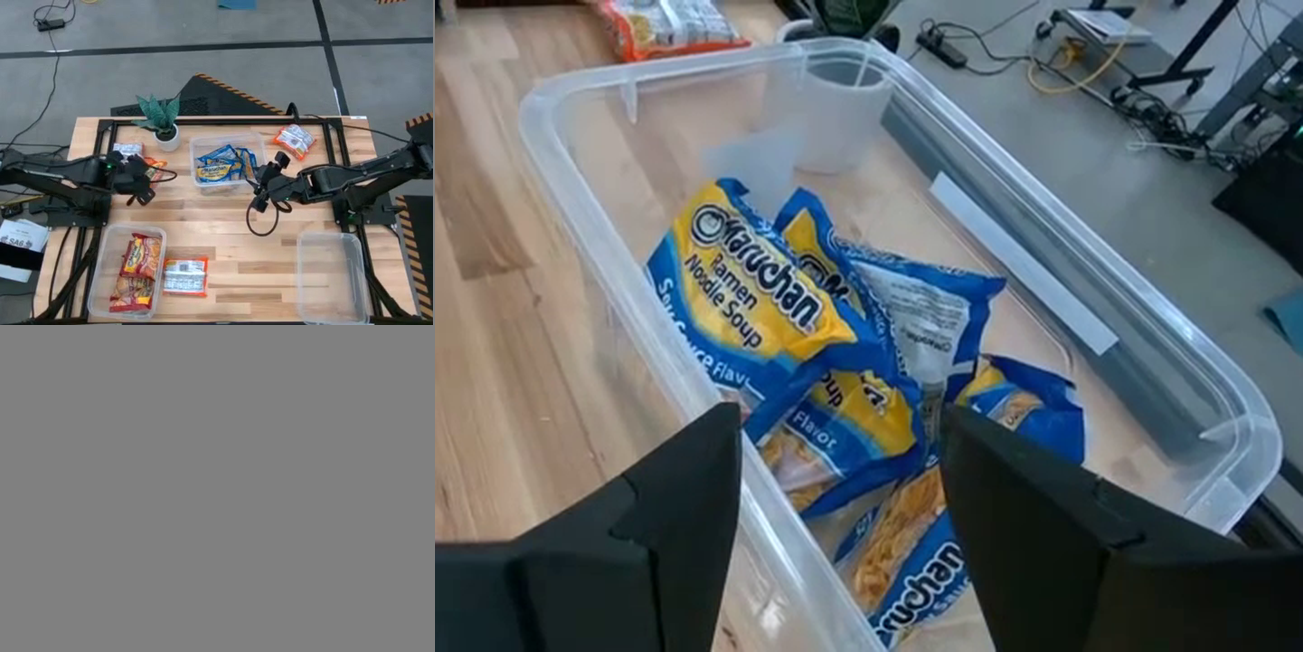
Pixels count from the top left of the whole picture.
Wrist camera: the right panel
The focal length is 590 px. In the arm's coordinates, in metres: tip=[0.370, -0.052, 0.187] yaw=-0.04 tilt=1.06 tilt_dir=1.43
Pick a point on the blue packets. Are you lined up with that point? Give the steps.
Blue packets: at (770, 299)
Spot straight below the gripper: (795, 525)
Error right in the image ≈ -0.001 m
Error up in the image ≈ 0.114 m
Image right, in the arm's axes = (cos(yaw), sin(yaw)) = (cos(-0.04), sin(-0.04)) = (0.999, -0.040)
Image up, in the arm's axes = (-sin(yaw), cos(yaw)) = (0.040, 0.999)
Move = error right × image right + error up × image up = -0.001 × (0.999, -0.040) + 0.114 × (0.040, 0.999) = (0.004, 0.114) m
Target = tip + move = (0.370, -0.052) + (0.004, 0.114) = (0.374, 0.062) m
Distance to move = √(0.004² + 0.114²) = 0.114 m
Lined up (within 0.02 m)? 0.114 ≥ 0.02, so no
